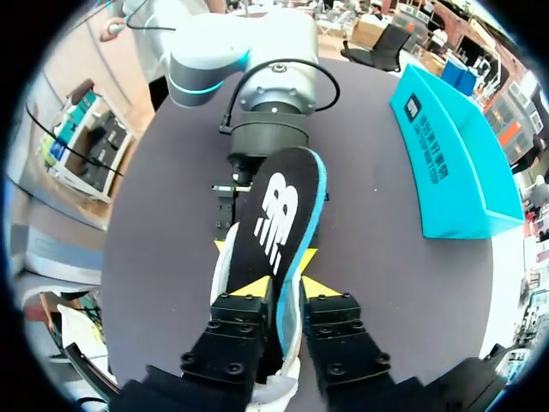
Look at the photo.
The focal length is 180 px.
Prompt: How much more depth does pixel (401, 83) have than pixel (440, 210) in centimeters? Round it. Return JSON.
Response: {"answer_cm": 7}

Prompt: Estimate the real-world distance between pixel (393, 115) and pixel (440, 210). Measure in centimeters. Round it. Return JSON.
Response: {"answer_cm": 28}

Prompt: Taking 10 centimetres as the threshold, is pixel (164, 342) beyond it from the camera? Return JSON.
Response: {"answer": true}

Prompt: Distance of pixel (177, 324) from the lens in centimeters? Round it. Return JSON.
Response: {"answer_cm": 21}

